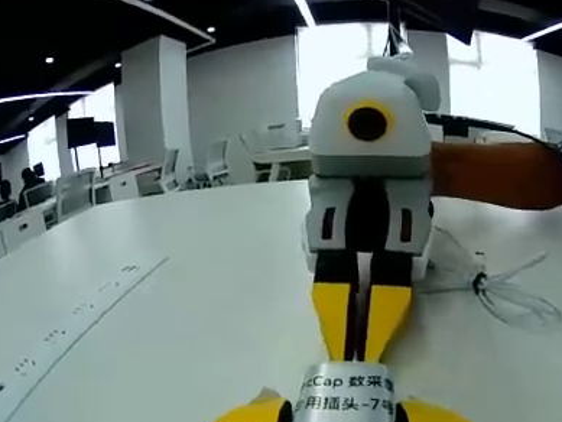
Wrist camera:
depth at the white charger adapter located at column 343, row 395 (centimetres) = 8.5
viewer distance to the spot at pixel column 486, row 296 (centimetres) = 18.1
depth of the table located at column 140, row 334 (centimetres) = 19.9
the spot at pixel column 533, row 317-the spot at pixel column 139, row 67 closer to camera = spot at pixel column 533, row 317
